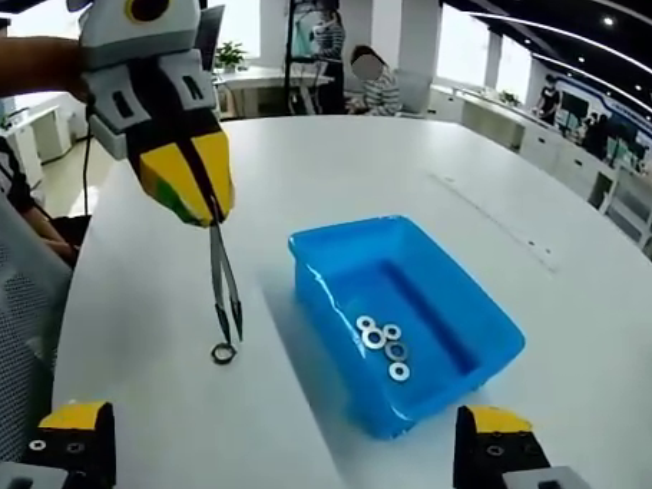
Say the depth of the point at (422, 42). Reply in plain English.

The distance between the lens and the point at (422, 42) is 3.49 m.

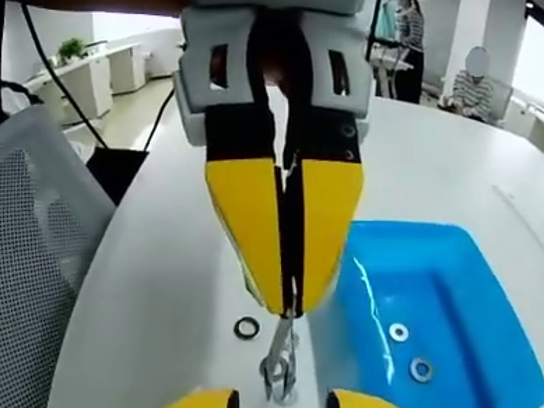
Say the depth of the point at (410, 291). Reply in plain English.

The distance between the lens and the point at (410, 291) is 0.23 m.

